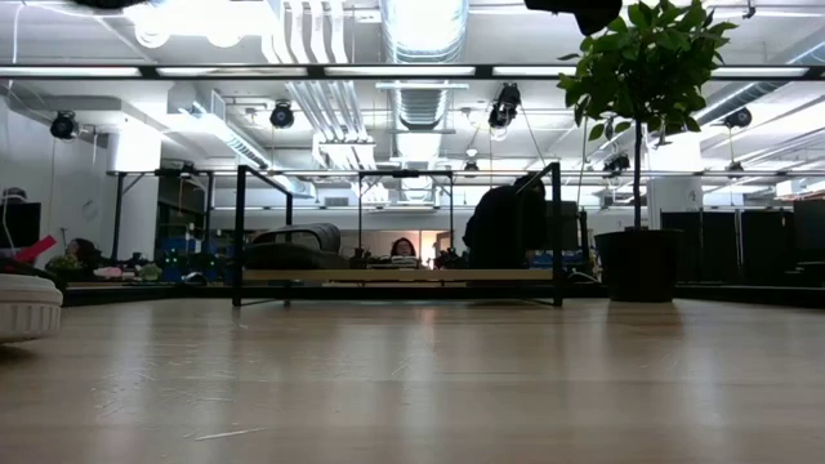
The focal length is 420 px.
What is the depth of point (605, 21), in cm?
38.2
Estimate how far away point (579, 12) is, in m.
0.352
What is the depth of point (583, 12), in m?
0.353
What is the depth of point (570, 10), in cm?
34.8
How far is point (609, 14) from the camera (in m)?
0.380
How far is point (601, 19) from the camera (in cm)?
38.3
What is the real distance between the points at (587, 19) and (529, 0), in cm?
11.0
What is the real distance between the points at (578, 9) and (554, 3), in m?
0.024
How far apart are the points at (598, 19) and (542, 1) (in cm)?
8.3
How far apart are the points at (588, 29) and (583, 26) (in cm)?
1.3
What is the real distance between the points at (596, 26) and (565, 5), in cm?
6.7
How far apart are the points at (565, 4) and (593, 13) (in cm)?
3.5
